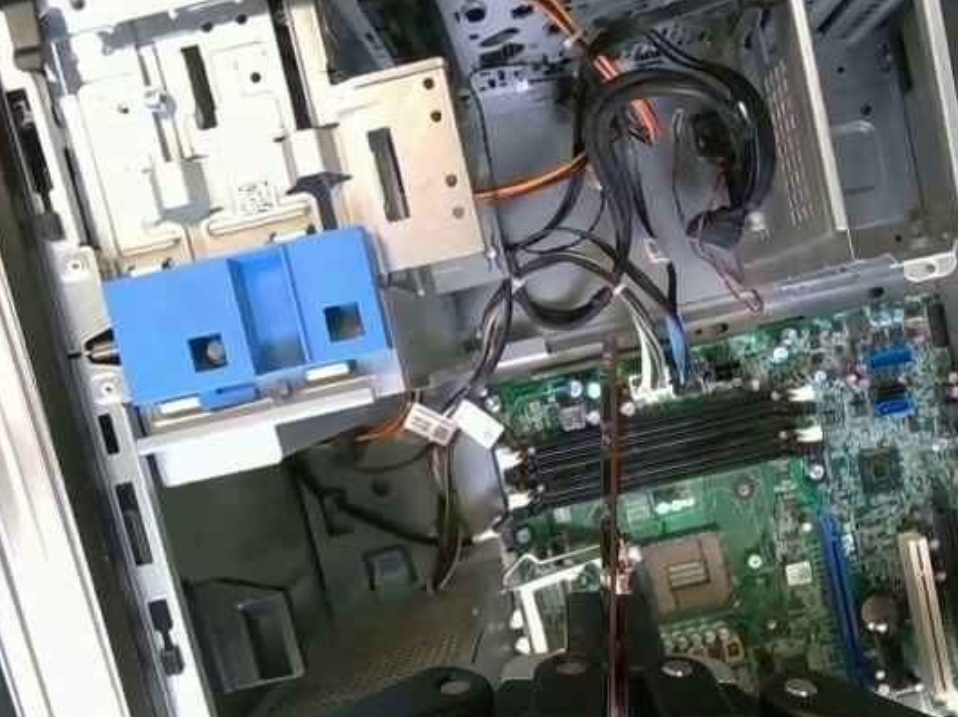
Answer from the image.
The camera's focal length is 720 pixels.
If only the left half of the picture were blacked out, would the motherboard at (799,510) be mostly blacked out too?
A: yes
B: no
B
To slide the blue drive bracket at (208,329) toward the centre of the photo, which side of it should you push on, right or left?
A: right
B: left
B
